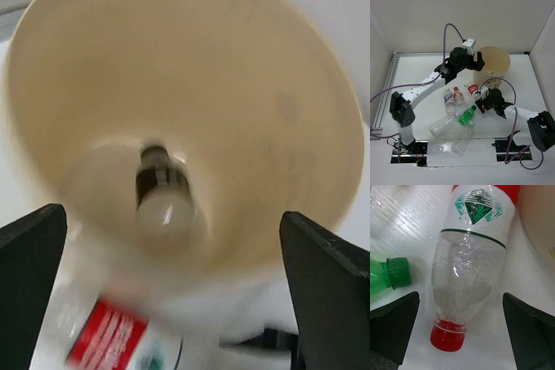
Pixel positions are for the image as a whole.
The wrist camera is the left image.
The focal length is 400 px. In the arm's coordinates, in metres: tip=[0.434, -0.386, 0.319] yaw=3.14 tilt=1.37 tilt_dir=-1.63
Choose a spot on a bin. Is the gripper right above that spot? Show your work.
Bin: pixel (289, 128)
Going straight down, the gripper lands at: (100, 309)
Error right in the picture ≈ 0.131 m
Error up in the picture ≈ 0.136 m
Picture right, in the arm's axes = (cos(yaw), sin(yaw)) = (cos(3.14), sin(3.14)) = (-1.000, 0.002)
Picture up, in the arm's axes = (-sin(yaw), cos(yaw)) = (-0.002, -1.000)
Move = error right · picture right + error up · picture up = 0.131 · (-1.000, 0.002) + 0.136 · (-0.002, -1.000) = (-0.131, -0.136) m
Goal = tip + move = (0.434, -0.386) + (-0.131, -0.136) = (0.303, -0.522) m
Distance to move = √((-0.131)² + (-0.136)²) = 0.189 m
Lined up (within 0.02 m)? 0.189 ≥ 0.02, so no
